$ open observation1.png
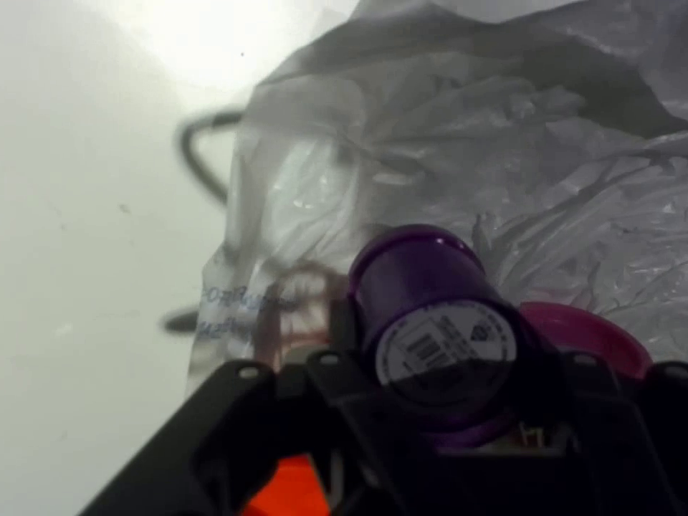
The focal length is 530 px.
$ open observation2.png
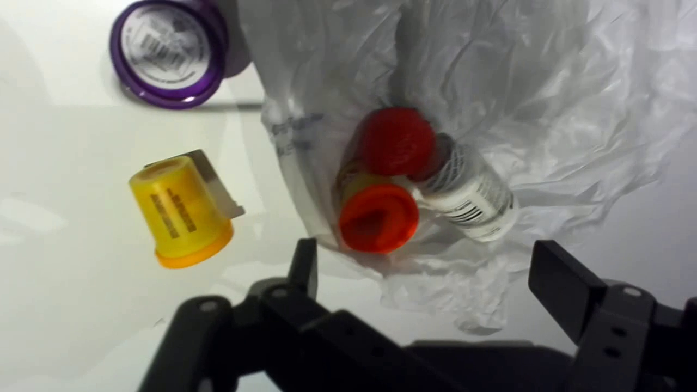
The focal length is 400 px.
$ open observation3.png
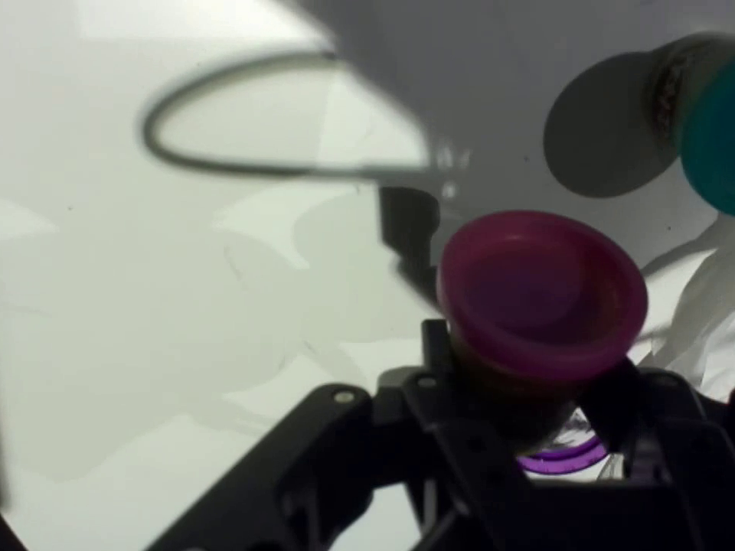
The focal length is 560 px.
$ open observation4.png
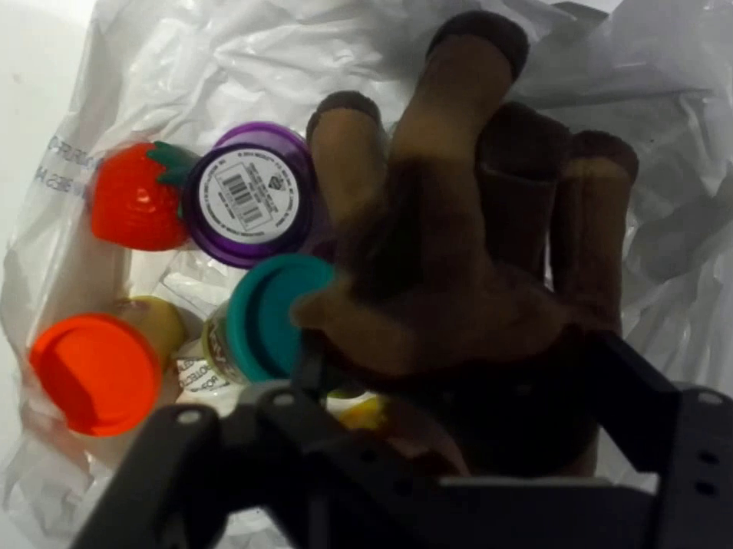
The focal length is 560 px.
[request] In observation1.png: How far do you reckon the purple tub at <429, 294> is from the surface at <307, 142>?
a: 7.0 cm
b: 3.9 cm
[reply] a
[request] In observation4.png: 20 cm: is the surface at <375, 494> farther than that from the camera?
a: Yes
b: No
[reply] b
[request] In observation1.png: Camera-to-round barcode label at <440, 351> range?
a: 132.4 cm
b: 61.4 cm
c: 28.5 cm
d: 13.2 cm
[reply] d
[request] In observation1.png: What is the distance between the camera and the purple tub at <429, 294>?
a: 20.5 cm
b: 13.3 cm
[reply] b
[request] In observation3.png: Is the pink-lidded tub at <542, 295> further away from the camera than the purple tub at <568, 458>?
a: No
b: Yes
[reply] a
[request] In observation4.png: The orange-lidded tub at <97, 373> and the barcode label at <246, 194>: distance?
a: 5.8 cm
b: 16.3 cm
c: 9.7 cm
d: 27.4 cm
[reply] c
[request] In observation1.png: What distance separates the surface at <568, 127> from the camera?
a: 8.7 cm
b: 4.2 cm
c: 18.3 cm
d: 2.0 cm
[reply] c
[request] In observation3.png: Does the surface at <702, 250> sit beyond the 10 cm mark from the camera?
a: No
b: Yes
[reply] b
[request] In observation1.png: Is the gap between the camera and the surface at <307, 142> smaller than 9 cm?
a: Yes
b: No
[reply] b
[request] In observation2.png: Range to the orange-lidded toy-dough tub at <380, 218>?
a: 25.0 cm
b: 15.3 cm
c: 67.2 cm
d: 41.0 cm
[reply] a
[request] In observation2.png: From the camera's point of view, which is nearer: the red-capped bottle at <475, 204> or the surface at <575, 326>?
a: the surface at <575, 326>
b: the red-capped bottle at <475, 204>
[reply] a
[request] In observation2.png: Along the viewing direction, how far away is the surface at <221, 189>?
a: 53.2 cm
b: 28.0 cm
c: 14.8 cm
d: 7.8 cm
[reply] b
